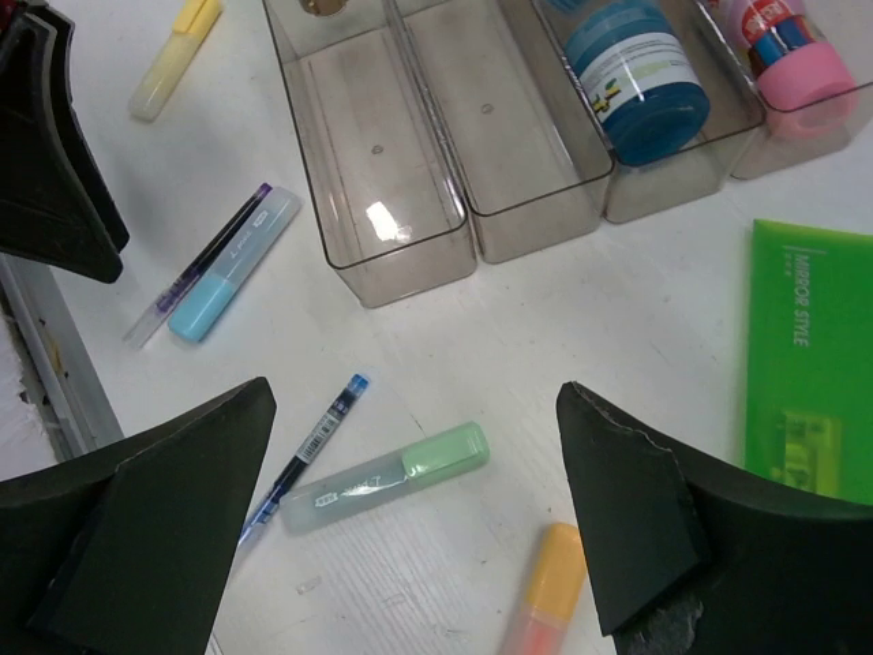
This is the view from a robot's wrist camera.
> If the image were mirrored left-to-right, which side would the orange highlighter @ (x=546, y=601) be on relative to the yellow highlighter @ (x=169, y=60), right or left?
Left.
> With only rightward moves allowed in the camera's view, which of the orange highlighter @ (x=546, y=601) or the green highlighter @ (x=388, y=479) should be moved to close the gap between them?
The green highlighter.
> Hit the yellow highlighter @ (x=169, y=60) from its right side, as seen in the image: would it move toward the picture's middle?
No.
